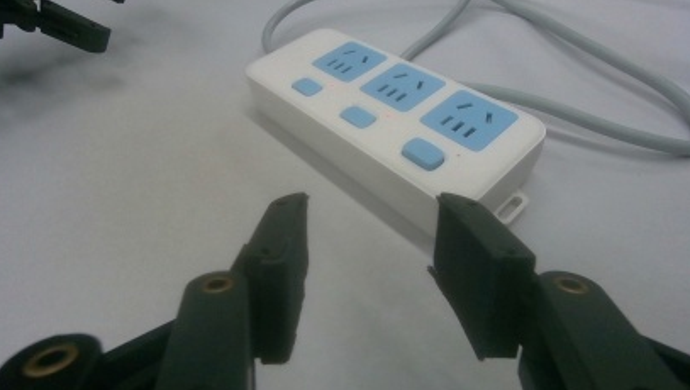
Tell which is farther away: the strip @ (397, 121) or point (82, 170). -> It would be point (82, 170).
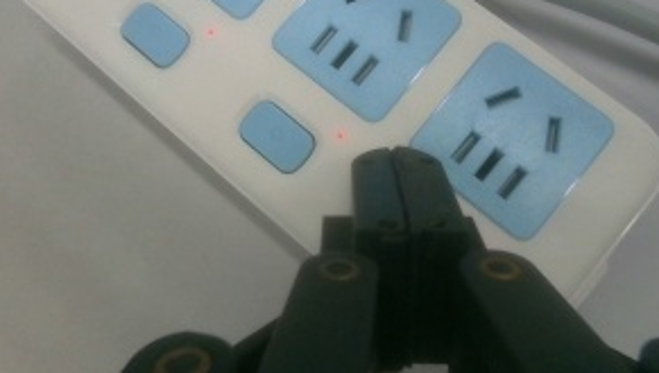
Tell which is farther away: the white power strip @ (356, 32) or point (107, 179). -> It would be point (107, 179).
